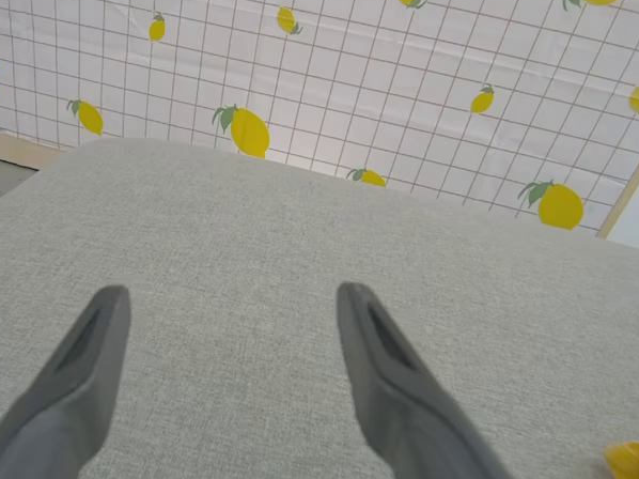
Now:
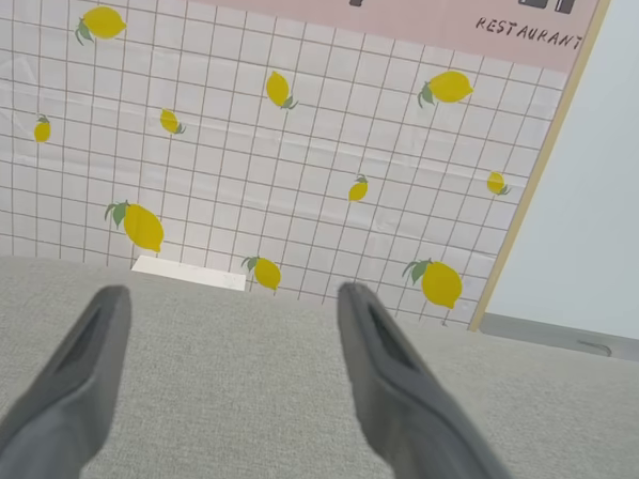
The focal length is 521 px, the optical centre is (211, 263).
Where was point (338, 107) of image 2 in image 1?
[471, 7]
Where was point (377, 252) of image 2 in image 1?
[494, 171]
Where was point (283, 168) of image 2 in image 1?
[403, 74]
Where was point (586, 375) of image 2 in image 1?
out of view
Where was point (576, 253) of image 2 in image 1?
out of view
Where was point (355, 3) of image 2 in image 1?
out of view
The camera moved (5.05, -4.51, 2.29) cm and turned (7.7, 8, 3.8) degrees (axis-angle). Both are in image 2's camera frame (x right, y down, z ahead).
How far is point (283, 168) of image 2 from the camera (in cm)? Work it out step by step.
Match in image 1: (403, 74)
Lens distortion: small
Without the rotation = (403, 74) rotated by (-7.7, -8, -3.8) degrees = (309, 147)
Parallax in x = 309 − 283 = 26 px
Pixels from centre = 309 − 211 = 98 px
Depth = (focal length × move right − pixels from centre × move ahead) ÷ parallax = (521 × 5.05 − 98 × 2.29) ÷ 26 = (2631.05 − 224.42) ÷ 26 = 2406.63 ÷ 26 = 92.6 cm
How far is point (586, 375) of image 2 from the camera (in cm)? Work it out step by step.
Match in image 1: out of view, so can't triangulate
Estimated depth ≈ 45.3 cm
